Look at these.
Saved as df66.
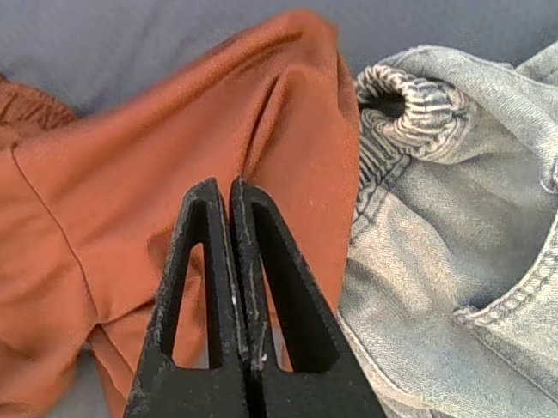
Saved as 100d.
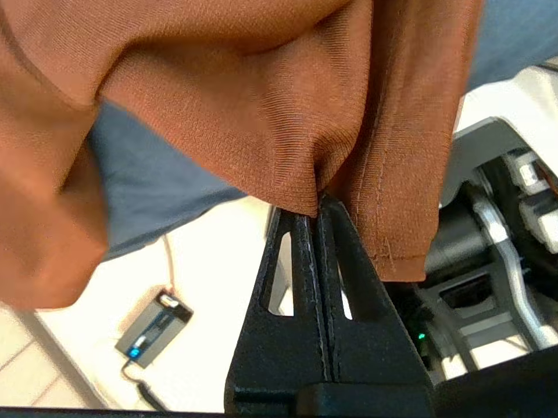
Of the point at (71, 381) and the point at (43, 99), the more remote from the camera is the point at (71, 381).
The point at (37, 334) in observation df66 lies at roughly 37.0 cm from the camera.
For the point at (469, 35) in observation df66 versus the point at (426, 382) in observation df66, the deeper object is the point at (469, 35) in observation df66.
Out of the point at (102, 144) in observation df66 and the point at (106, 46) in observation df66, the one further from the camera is the point at (106, 46) in observation df66.
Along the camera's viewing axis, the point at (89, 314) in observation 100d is 104.7 cm out.
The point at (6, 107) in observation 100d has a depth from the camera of 17.7 cm.
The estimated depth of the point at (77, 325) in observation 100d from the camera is 106.8 cm.
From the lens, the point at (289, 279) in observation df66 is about 10.2 cm away.
